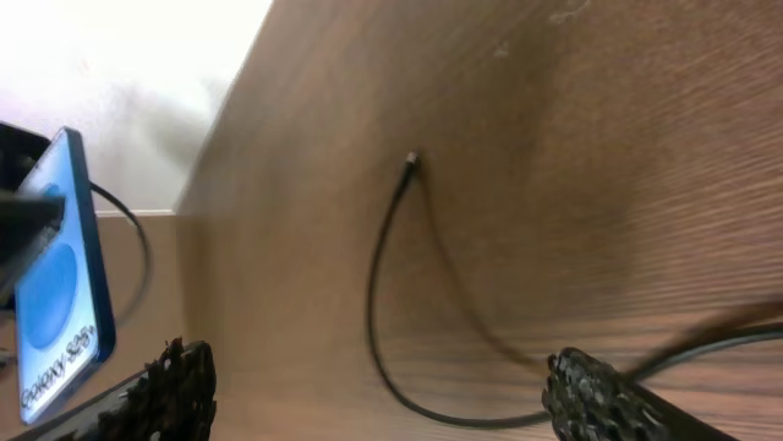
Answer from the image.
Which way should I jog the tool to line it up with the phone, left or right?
Left.
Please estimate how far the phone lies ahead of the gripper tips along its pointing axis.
~7.7 cm.
